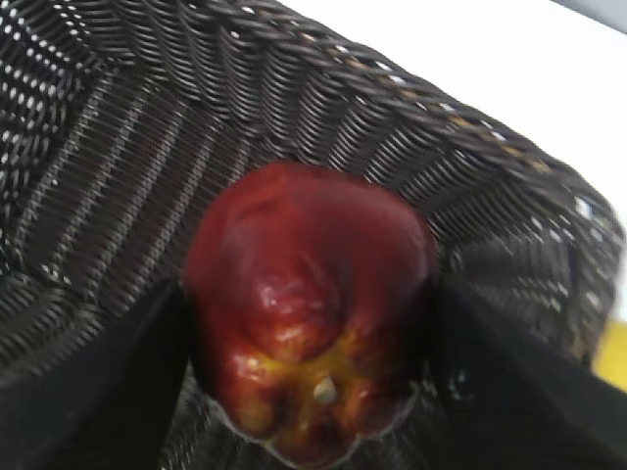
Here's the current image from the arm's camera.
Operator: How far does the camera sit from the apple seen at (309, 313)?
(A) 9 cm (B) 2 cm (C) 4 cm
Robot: A
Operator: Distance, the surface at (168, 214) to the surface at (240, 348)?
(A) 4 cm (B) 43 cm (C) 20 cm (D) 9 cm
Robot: C
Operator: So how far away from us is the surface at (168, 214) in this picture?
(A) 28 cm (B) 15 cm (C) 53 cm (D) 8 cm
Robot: A
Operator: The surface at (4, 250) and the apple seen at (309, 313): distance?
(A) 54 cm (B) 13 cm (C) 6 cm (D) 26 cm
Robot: D
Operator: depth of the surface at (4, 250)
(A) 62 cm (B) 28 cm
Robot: B
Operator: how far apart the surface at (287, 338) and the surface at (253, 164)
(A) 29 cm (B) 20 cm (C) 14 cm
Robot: B
